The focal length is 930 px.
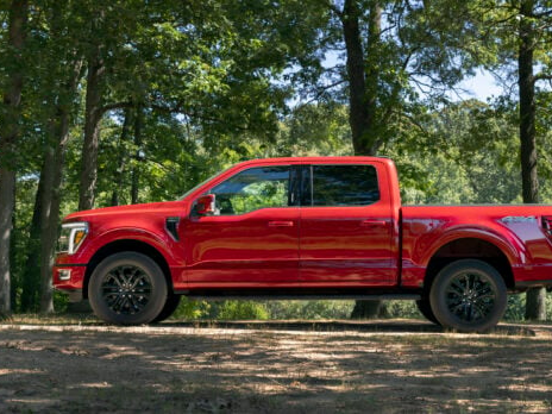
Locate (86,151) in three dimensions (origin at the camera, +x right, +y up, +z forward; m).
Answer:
(-4.77, 1.39, 23.77)

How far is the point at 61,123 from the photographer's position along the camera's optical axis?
83.8ft

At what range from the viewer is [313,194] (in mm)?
11101

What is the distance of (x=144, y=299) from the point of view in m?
11.3

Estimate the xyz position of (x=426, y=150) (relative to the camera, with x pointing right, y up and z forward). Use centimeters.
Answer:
(385, 145, 2375)

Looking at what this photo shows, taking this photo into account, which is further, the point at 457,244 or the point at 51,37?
the point at 51,37

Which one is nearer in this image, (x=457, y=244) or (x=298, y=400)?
(x=298, y=400)

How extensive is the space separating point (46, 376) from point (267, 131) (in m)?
16.3

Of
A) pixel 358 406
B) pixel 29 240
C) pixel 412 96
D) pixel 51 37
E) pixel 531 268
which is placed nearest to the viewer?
pixel 358 406

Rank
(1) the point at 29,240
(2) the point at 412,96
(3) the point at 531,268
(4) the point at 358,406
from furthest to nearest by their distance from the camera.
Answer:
(1) the point at 29,240
(2) the point at 412,96
(3) the point at 531,268
(4) the point at 358,406

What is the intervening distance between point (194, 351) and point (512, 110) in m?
16.0

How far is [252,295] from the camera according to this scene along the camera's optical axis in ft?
36.3

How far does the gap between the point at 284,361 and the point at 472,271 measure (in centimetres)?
319

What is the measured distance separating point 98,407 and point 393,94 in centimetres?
1568

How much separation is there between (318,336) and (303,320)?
356 cm

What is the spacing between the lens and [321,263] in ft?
35.8

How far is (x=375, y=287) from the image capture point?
11026 mm

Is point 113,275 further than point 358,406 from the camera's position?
Yes

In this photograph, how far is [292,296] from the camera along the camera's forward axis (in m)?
11.1

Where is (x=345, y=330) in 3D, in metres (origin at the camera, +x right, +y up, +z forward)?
(0.88, -1.55, 11.74)

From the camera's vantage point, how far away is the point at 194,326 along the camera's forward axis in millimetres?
11711

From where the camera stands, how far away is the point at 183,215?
1115 centimetres

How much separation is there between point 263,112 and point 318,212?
42.4 ft
